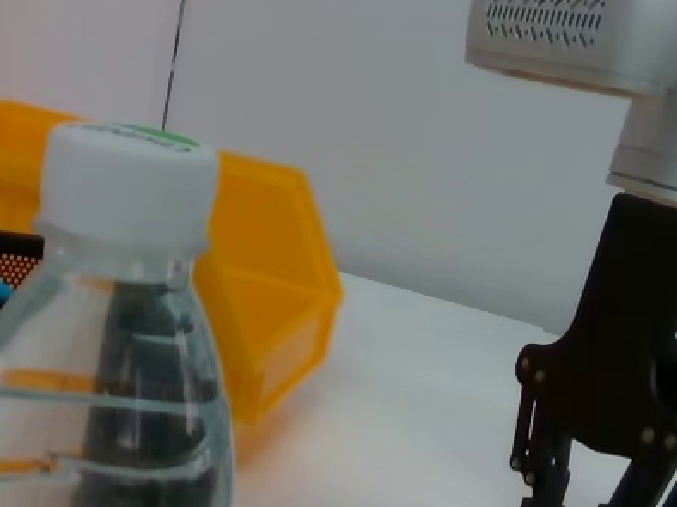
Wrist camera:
nearer to lens (the spot at pixel x=284, y=88 / the spot at pixel x=650, y=31)	the spot at pixel x=650, y=31
the spot at pixel x=227, y=354 camera distance	424 mm
distant one of the spot at pixel x=406, y=103, the spot at pixel x=24, y=490	the spot at pixel x=406, y=103
3D distance between the spot at pixel x=650, y=31 and the spot at pixel x=284, y=88	551 mm
the spot at pixel x=124, y=236 distance from lens	182 mm
the spot at pixel x=406, y=463 camera distance	504 mm
